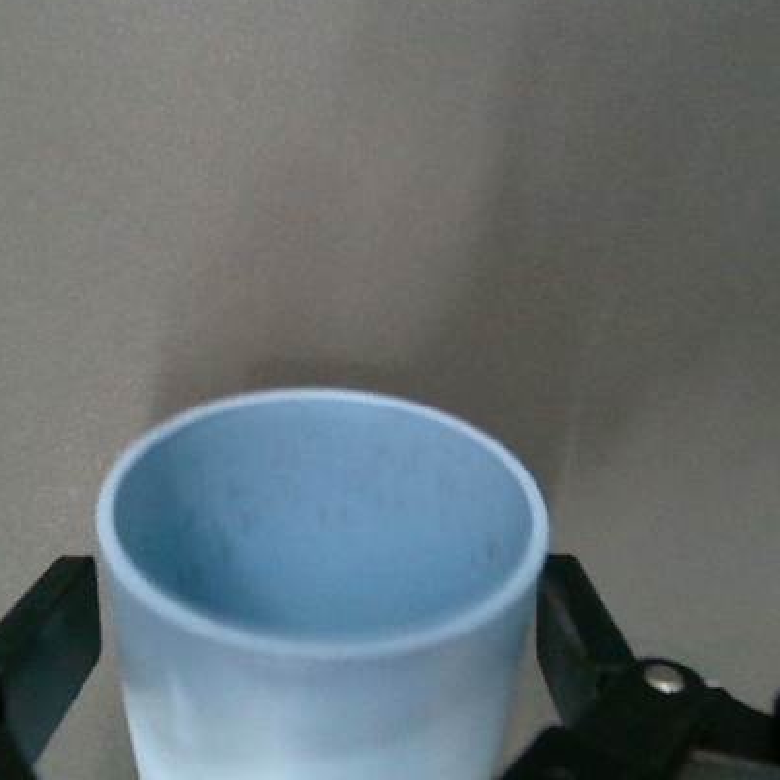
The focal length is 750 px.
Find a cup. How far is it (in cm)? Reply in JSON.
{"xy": [323, 555], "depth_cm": 17.3}
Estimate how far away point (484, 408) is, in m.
0.18
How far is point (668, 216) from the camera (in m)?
0.18
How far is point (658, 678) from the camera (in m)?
0.10
